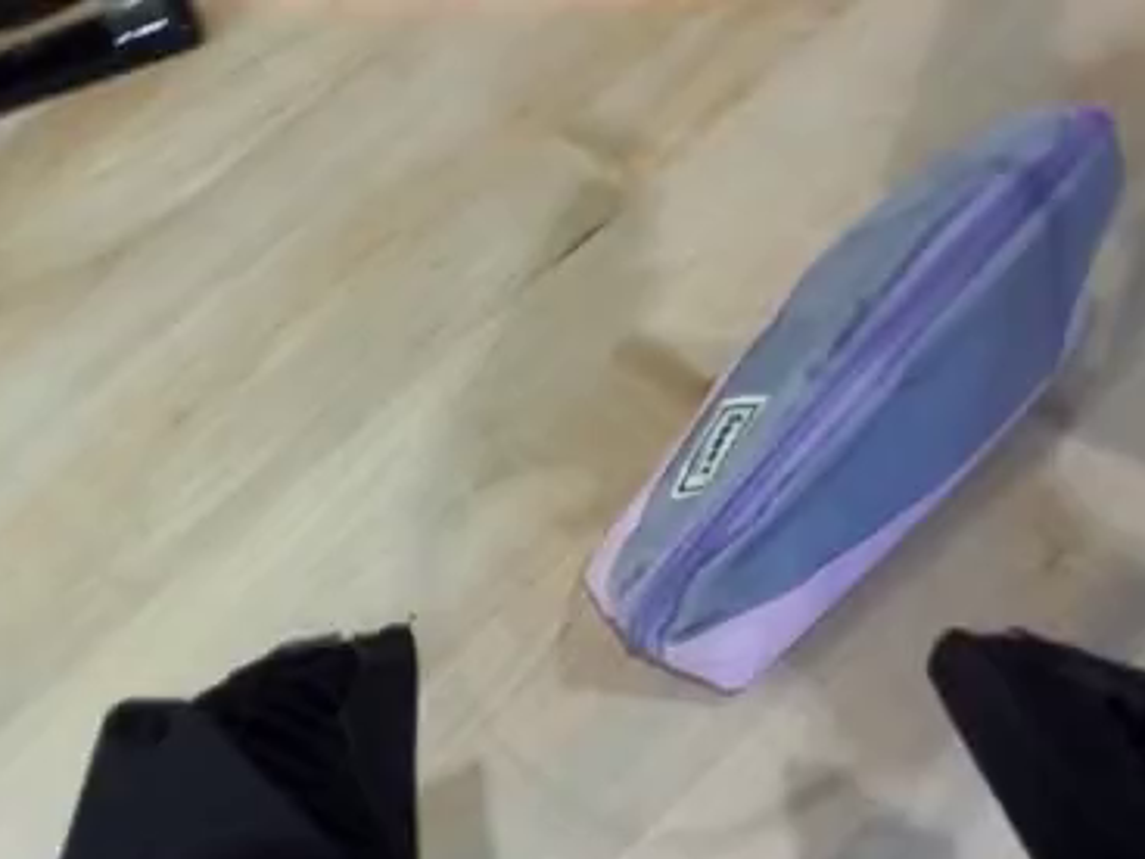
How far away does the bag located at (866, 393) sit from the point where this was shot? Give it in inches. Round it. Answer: Roughly 12 inches.
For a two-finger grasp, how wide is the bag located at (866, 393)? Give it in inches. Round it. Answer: Roughly 3 inches.
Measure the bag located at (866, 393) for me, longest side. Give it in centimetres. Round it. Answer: Roughly 22 centimetres.
